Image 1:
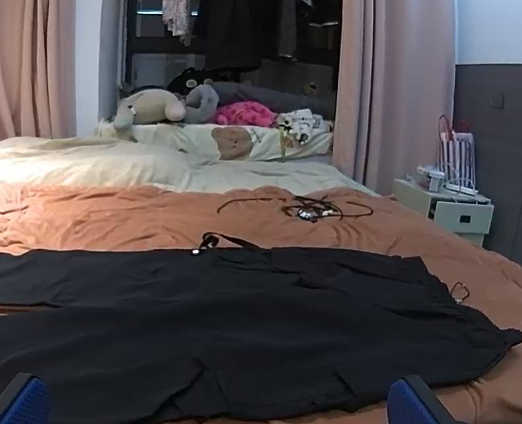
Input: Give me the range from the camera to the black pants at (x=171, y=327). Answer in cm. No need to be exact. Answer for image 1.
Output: 49
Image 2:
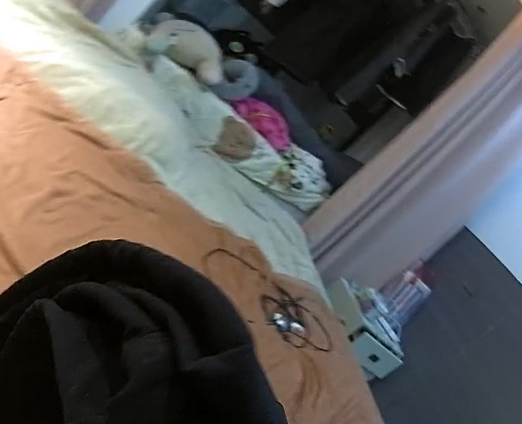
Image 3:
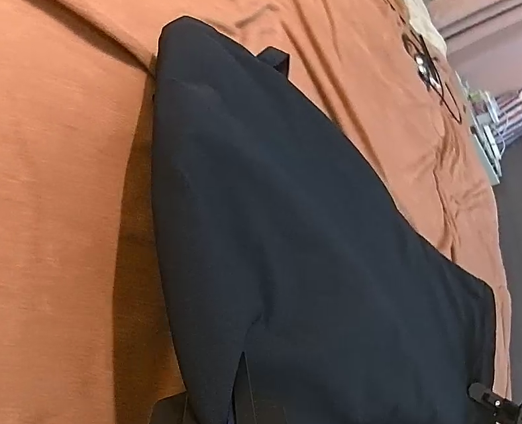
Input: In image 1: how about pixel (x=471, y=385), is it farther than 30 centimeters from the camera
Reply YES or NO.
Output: YES.
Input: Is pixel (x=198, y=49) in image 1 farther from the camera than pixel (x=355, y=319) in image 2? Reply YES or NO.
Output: YES.
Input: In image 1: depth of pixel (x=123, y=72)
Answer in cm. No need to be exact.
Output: 244
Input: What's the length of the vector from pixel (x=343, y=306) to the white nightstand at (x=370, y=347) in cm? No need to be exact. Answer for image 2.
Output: 24
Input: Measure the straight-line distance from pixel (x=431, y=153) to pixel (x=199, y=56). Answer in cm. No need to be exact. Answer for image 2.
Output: 110
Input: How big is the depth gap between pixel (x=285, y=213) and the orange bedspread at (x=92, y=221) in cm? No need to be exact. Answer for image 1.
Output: 18
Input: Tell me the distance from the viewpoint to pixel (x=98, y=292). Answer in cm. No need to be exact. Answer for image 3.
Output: 14
